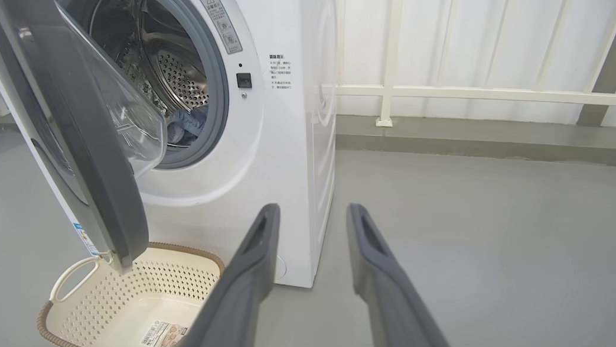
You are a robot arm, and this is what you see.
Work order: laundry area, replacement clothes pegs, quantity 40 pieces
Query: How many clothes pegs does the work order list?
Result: The work order lists 40 pieces.
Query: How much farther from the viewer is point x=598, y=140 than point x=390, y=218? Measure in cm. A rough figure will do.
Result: 23 cm.
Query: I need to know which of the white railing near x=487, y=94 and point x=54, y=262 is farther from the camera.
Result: The white railing near x=487, y=94.
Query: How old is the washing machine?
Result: I can't tell its age from here.
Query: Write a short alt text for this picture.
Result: A robot gripper in front of an open white washing machine with a laundry basket on the floor.
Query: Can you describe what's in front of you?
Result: I see a white front-loading washing machine with its round door open and some bluish fabric inside the drum. A cream-coloured basket sits on the grey floor below the door, and a white railing runs along a low kerb behind. My two grey gripper fingers reach in from the bottom of the view.
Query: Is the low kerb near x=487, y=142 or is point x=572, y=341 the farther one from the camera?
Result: The low kerb near x=487, y=142.
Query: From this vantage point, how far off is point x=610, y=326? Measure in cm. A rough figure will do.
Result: 51 cm.
